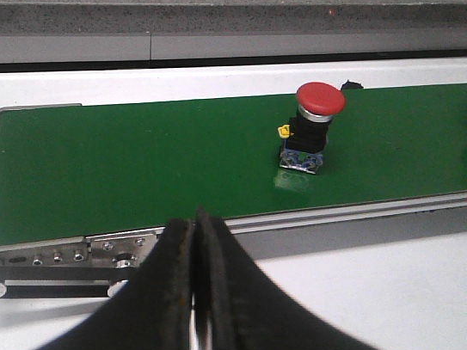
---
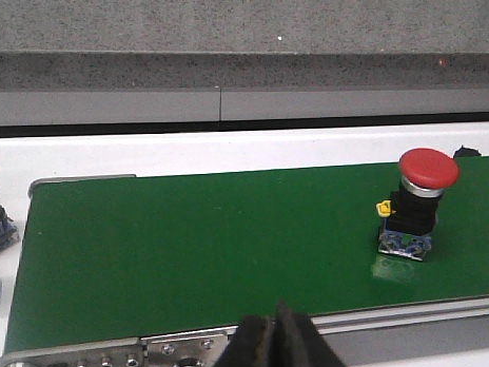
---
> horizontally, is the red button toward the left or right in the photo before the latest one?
Right.
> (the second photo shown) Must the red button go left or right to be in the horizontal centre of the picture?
Left.
